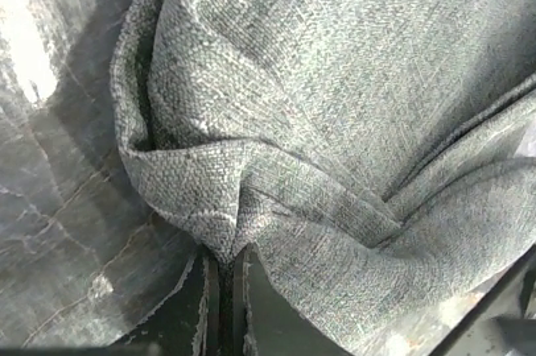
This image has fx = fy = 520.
Q: Looking at the gripper, is the dark grey napkin at pixel <346, 42> off to its left or its right? Reply in plain English.
A: In the photo, the dark grey napkin at pixel <346, 42> is found to the right of the gripper.
Q: How far must you still advance to be level with the dark grey napkin at pixel <346, 42>, in meters? Reply in plain English.
A: Looking down the gripper's axis, the fingertips are behind the dark grey napkin at pixel <346, 42> by 0.058 metres.
